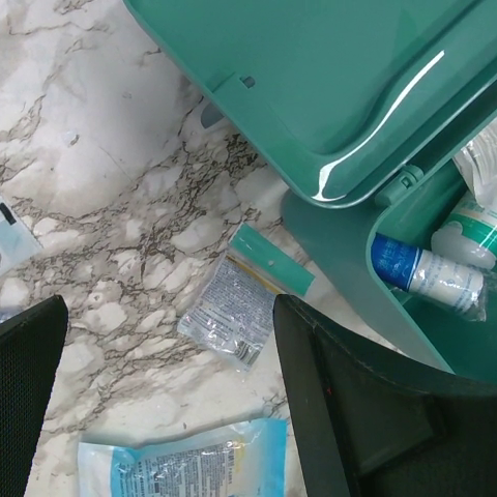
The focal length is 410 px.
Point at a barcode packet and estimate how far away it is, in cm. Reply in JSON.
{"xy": [231, 316], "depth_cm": 30.5}
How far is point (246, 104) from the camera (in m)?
0.193
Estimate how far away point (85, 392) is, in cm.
31.9
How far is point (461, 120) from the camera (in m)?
0.186
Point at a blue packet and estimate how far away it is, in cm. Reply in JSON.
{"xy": [235, 460], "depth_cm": 33.3}
